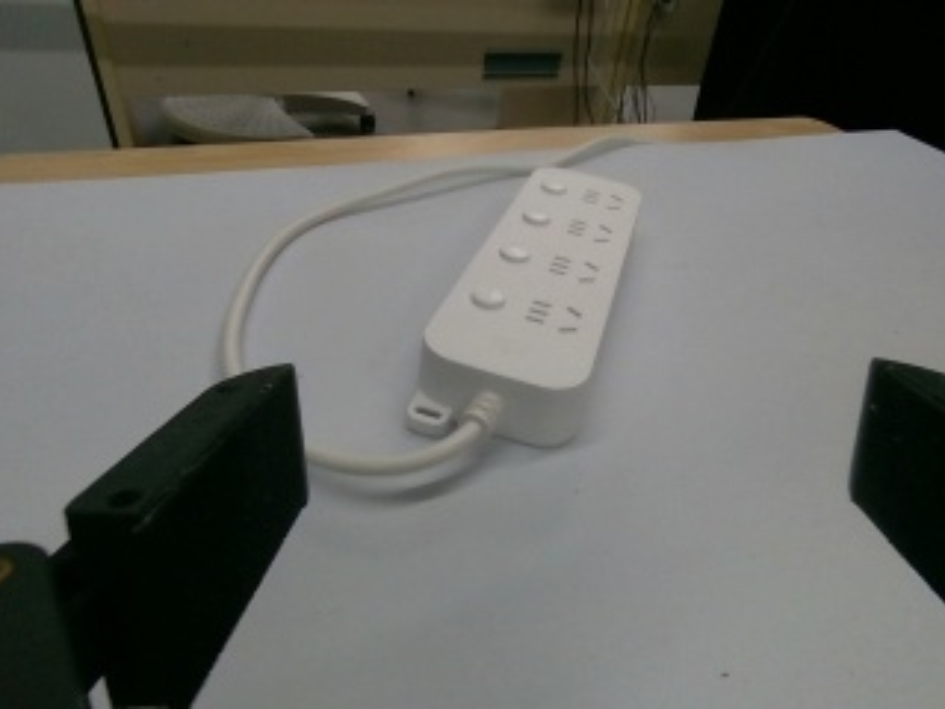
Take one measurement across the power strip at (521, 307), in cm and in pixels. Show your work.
Real size ≈ 6.6 cm
Endpoints: (452, 289), (603, 330)
Apparent size = √((603 − 452)² + (330 − 289)²) = 156 px
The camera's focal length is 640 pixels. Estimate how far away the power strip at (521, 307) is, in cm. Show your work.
Depth = focal length × real size / apparent size = 640 × 6.6 / 156 = 27.1 cm
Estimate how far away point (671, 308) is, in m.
0.344
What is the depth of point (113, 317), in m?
0.281
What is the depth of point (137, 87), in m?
1.251
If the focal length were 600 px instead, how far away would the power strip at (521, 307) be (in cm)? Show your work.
Depth = focal length × real size / apparent size = 600 × 6.6 / 156 = 25.4 cm
